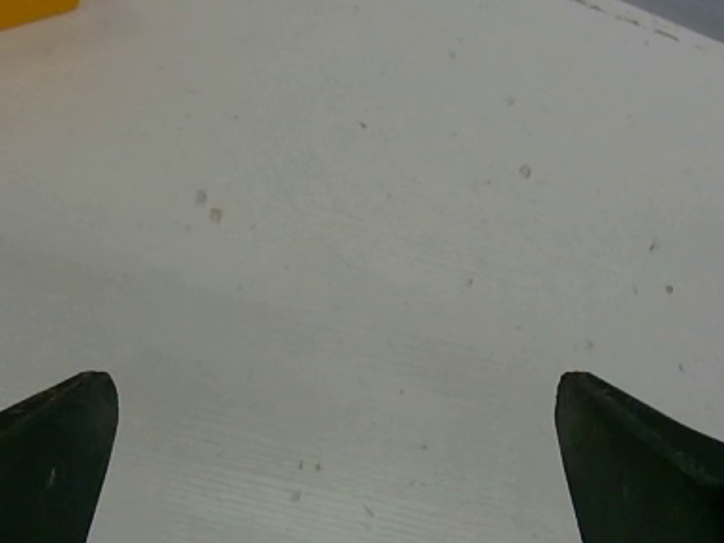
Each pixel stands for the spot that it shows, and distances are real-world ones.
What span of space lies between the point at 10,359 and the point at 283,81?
0.198m

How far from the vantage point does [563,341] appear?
0.392m

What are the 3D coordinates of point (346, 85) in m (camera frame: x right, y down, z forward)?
(-0.008, -0.103, 0.411)

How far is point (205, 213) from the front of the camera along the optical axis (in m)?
0.357

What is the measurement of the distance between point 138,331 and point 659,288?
292 mm

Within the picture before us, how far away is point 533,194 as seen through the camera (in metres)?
0.423

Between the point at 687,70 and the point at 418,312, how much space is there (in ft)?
0.935

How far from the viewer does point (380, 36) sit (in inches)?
17.01

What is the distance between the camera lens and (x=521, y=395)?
373mm

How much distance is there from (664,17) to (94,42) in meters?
0.399

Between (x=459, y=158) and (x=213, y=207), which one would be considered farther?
(x=459, y=158)

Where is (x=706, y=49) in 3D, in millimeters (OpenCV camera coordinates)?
(244, -157, 520)

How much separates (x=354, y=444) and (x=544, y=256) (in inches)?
6.11

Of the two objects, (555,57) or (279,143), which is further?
(555,57)

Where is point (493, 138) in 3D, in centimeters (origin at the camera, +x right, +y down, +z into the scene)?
(7.7, -7.7, 43.0)

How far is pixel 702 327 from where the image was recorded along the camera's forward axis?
426 mm

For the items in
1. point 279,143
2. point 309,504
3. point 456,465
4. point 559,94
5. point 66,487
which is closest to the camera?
point 66,487

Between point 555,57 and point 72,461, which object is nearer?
point 72,461

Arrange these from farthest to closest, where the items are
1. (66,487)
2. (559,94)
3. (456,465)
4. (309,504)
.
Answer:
1. (559,94)
2. (456,465)
3. (309,504)
4. (66,487)

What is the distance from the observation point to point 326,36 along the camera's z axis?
42.0 centimetres

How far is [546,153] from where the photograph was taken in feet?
1.435

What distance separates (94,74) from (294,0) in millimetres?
122

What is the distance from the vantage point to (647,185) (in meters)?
0.454
